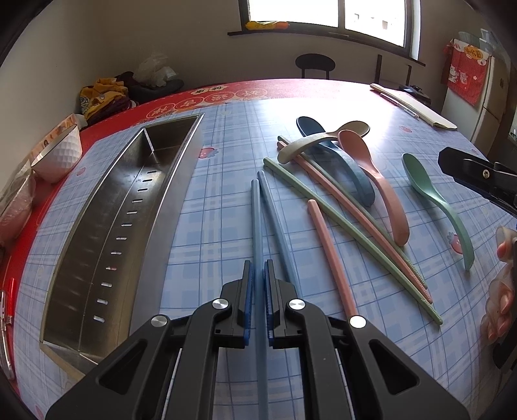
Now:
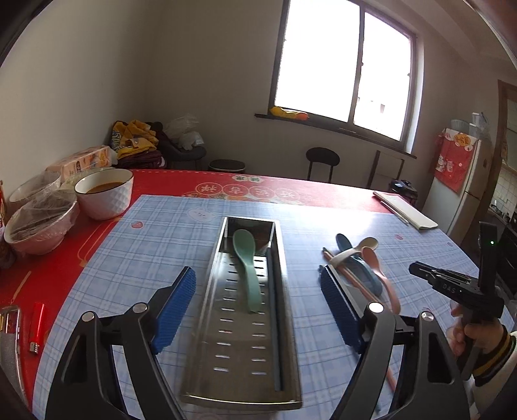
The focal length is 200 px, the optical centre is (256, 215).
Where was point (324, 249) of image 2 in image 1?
[278, 138]
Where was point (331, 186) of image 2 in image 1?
[314, 81]
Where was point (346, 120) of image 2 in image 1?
[335, 25]
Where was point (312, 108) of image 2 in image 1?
[294, 17]
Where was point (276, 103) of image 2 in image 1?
[251, 19]
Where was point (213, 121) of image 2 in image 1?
[184, 52]
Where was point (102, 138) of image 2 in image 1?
[72, 108]
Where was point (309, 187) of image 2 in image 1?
[284, 83]
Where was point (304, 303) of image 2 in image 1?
[222, 219]
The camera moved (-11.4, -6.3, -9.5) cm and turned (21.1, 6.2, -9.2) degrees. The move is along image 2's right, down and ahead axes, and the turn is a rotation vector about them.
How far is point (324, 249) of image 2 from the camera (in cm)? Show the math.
Match in image 1: (278, 138)
Lens distortion: small
Without the rotation = (278, 138) rotated by (-21.1, -6.2, 9.2) degrees = (261, 218)
Disparity in x = 261 - 324 = -63 px
Pixels from centre = 261 - 256 = 5 px
Depth = (focal length * move right - pixels from centre * move ahead) / disparity = (200 * (-11.4) - 5 * (-9.5)) / (-63) = (-2280 - (-47.5)) / (-63) = -2232.5 / (-63) = 35.4 cm
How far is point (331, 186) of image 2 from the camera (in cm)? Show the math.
Match in image 1: (314, 81)
Lens distortion: too large to triangulate
Depth by eye: about 68.1 cm
